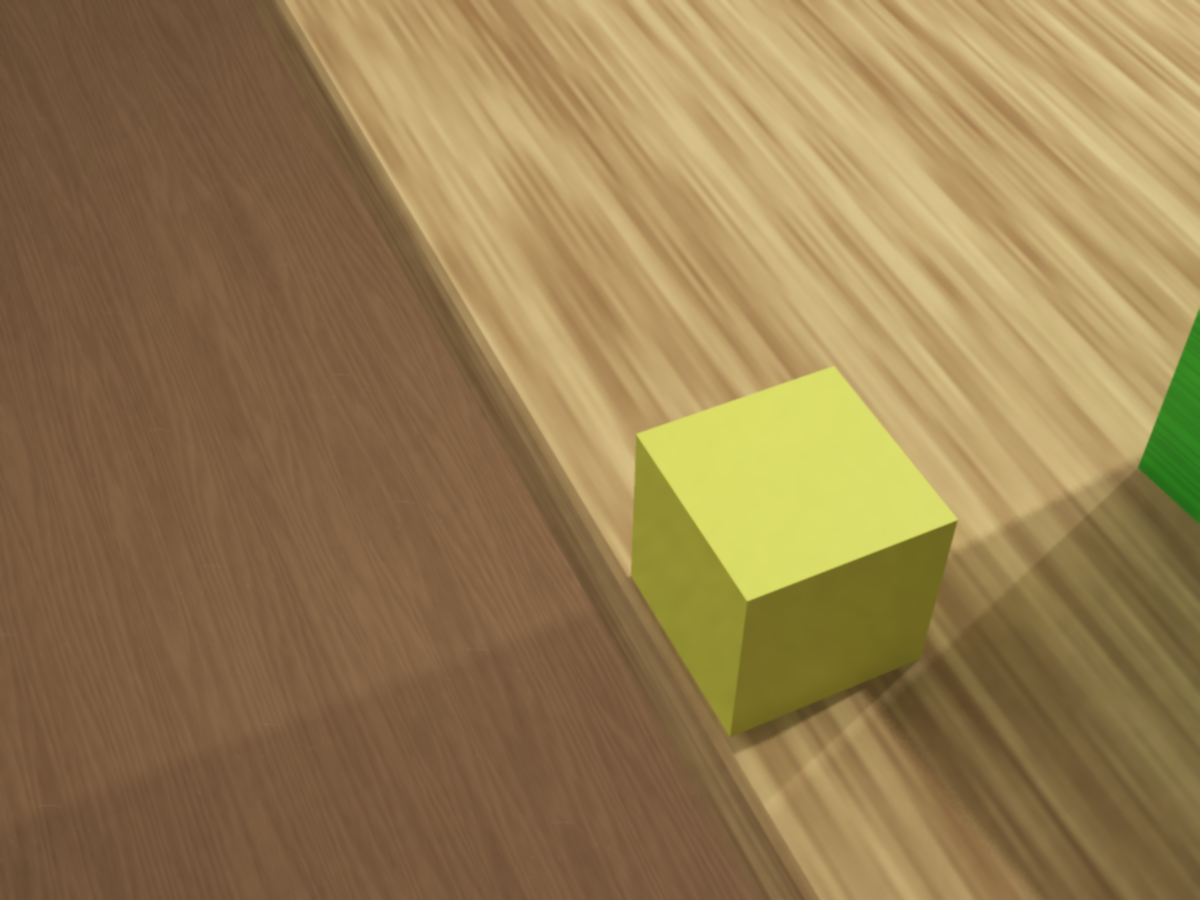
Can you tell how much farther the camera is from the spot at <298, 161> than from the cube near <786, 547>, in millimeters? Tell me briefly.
by 1575 mm
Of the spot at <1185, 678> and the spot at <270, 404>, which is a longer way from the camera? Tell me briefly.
The spot at <270, 404> is further away.
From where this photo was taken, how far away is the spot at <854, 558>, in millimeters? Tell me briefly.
About 313 mm.
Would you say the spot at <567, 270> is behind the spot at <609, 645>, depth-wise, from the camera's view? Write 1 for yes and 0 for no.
0
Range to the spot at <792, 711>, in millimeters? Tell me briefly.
The camera is 346 mm from the spot at <792, 711>.
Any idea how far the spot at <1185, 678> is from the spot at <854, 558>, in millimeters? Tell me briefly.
Somewhere around 93 mm.
